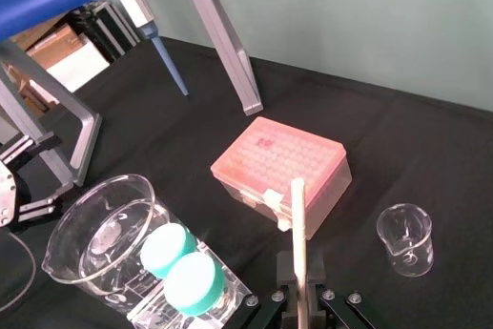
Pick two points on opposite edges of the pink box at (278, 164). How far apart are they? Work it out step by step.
Real size ≈ 12.3 cm
Edges: (238, 137), (335, 203)
Size in pixels = √((335 - 238)² + (203 - 137)²) = 117 px
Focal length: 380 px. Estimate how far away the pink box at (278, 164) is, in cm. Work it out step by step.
Depth = focal length × real size / size in pixels = 380 × 12.3 / 117 = 39.9 cm
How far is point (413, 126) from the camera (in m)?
0.41
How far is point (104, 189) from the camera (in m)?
0.32
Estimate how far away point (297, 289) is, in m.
0.15
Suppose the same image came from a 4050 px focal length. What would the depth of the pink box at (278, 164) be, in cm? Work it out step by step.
Depth = focal length × real size / size in pixels = 4050 × 12.3 / 117 = 425.8 cm
